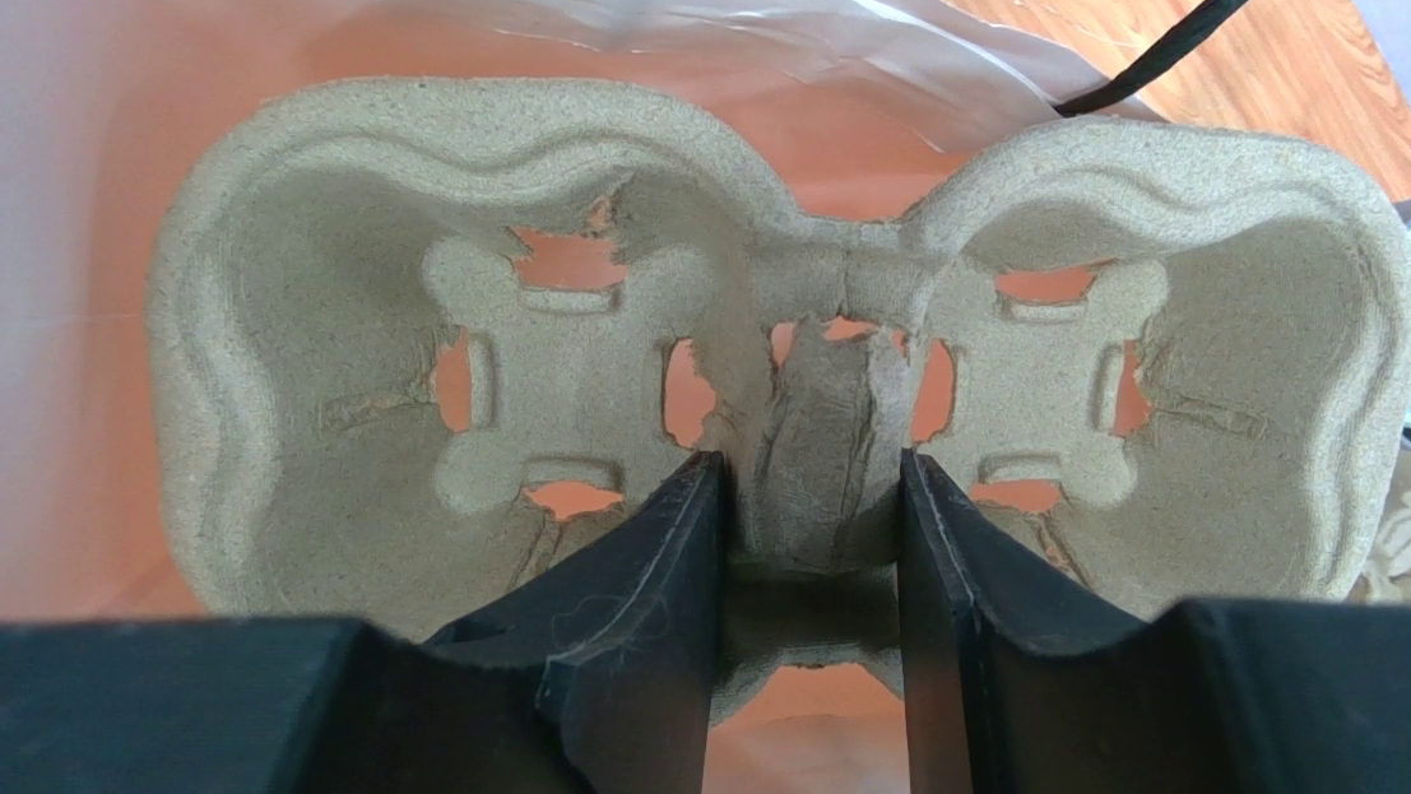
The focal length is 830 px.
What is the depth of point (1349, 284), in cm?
14.2
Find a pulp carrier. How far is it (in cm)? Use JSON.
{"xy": [307, 302], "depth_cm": 13.4}
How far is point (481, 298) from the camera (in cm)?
15.5
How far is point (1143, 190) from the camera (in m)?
0.12
